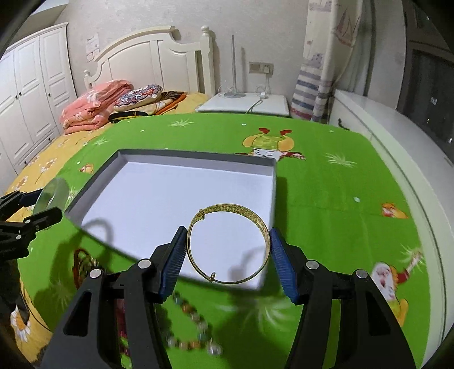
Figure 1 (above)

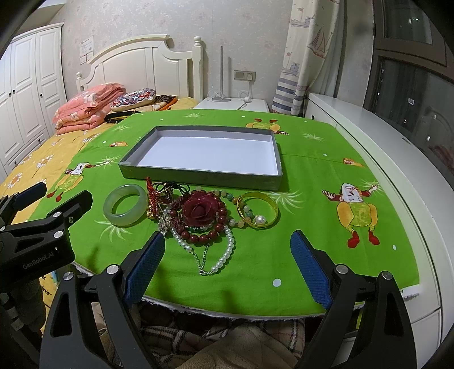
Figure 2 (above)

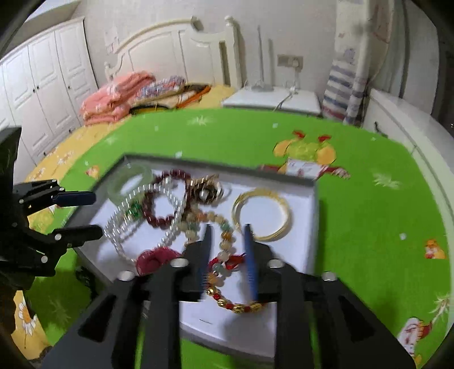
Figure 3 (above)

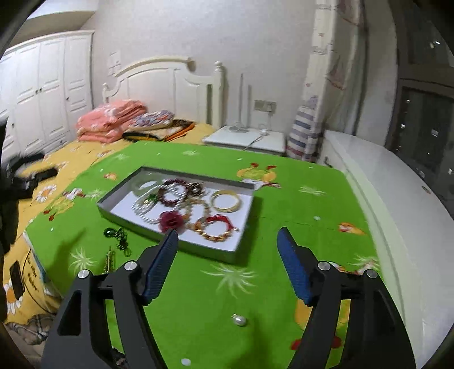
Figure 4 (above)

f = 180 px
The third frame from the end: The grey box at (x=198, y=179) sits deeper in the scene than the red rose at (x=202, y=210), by 2.7 inches.
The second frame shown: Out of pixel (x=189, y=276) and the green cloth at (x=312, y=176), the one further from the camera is the green cloth at (x=312, y=176).
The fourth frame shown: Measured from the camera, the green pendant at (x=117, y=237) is 10.2 inches away.
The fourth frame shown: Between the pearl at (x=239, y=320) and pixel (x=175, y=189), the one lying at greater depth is pixel (x=175, y=189).
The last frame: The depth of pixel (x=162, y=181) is 15.5 inches.
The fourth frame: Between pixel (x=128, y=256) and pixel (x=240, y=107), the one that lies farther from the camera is pixel (x=240, y=107).
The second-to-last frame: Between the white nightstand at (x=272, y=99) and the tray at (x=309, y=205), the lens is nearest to the tray.
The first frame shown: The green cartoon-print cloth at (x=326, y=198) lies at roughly 8.6 inches from the camera.
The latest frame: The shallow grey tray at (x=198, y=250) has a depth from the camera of 9.3 inches.
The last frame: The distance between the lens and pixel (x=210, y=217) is 12.1 inches.
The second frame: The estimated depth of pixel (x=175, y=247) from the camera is 7.9 inches.
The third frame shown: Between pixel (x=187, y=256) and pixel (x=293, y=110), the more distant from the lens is pixel (x=293, y=110).
